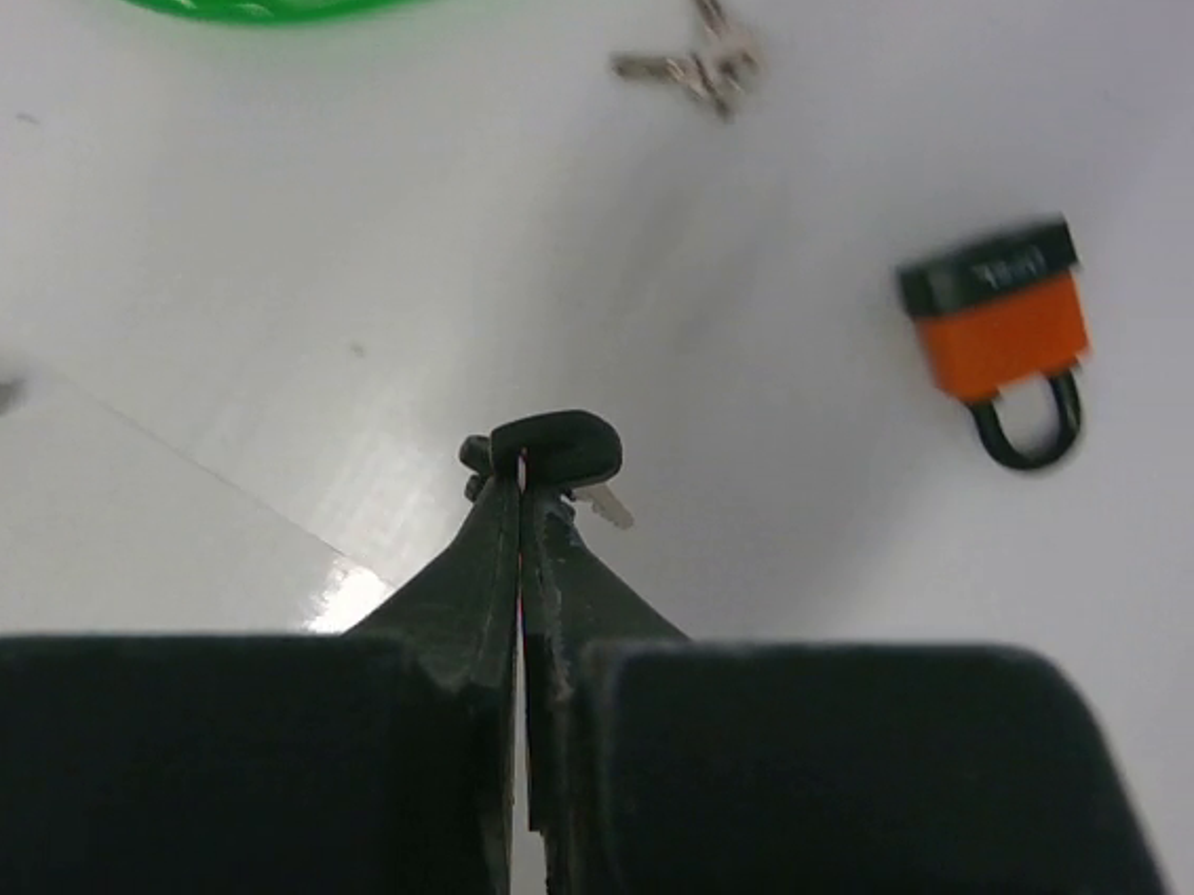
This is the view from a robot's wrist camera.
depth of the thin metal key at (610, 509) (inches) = 10
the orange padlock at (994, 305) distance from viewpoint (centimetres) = 23
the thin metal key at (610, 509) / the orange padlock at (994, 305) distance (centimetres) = 12
